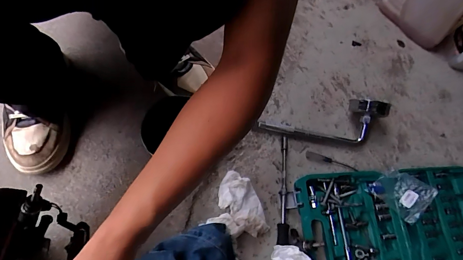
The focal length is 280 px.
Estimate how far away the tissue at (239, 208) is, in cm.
50.0
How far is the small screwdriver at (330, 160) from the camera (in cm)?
56.3
